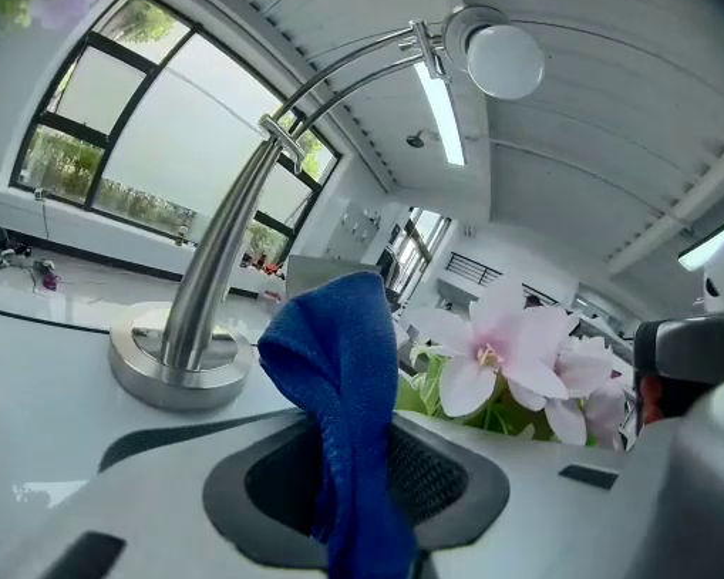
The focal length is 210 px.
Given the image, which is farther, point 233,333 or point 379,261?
point 379,261

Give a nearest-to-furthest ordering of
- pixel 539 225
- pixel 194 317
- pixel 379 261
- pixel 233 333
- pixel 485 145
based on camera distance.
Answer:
1. pixel 194 317
2. pixel 233 333
3. pixel 485 145
4. pixel 539 225
5. pixel 379 261

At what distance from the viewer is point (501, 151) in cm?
188.0

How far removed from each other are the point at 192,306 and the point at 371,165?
3.74 m

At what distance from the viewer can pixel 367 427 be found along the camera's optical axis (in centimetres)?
7.8

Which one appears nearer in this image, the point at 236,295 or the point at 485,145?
the point at 485,145

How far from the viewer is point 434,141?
2.33 m

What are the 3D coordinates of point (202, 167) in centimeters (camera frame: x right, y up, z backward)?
(-173.6, 139.3, -187.3)

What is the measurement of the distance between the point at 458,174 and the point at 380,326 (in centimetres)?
334.0

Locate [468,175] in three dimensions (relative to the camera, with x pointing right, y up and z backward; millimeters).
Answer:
(1437, 1543, -2590)

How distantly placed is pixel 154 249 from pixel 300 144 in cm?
226.3

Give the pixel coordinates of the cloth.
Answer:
(343, 401)

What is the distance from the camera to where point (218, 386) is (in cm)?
14.5

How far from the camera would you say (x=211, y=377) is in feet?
0.49

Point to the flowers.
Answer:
(522, 364)

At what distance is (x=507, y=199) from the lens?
100.23 inches

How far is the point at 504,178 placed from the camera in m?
2.23

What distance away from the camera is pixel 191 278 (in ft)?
0.52

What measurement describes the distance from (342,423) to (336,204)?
10.245ft
